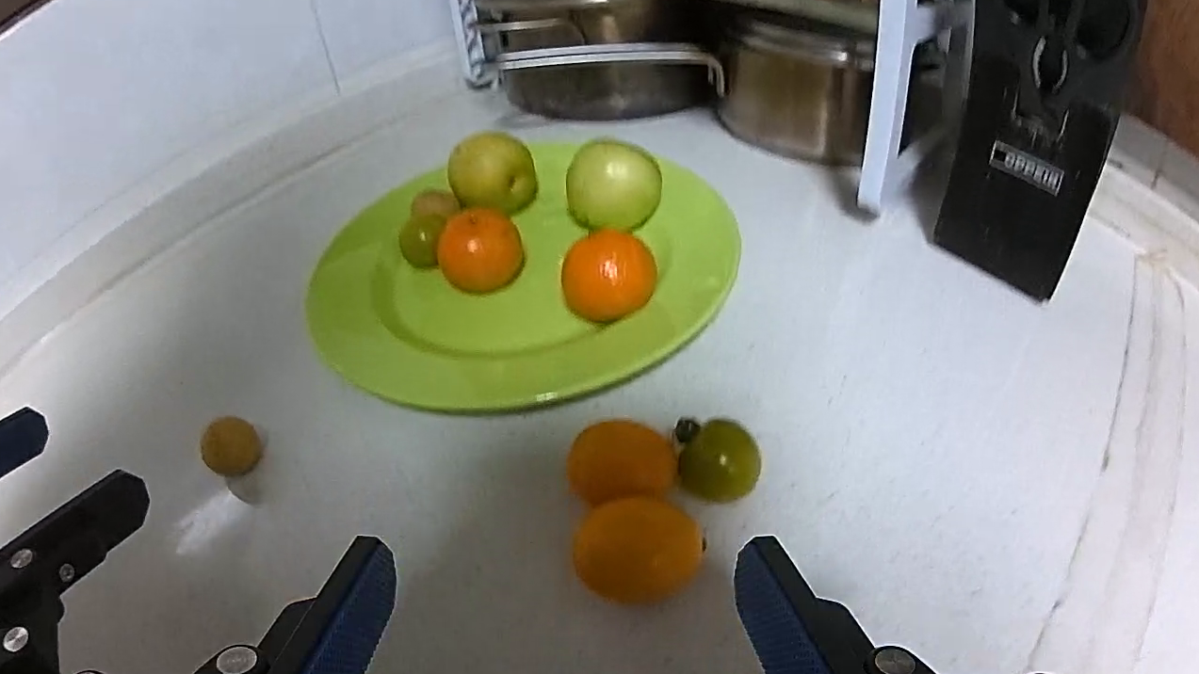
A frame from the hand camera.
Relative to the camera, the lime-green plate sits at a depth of 26 cm.
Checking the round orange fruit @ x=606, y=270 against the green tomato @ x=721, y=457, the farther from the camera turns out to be the round orange fruit.
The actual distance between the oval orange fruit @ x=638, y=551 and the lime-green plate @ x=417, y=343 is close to 15 cm.
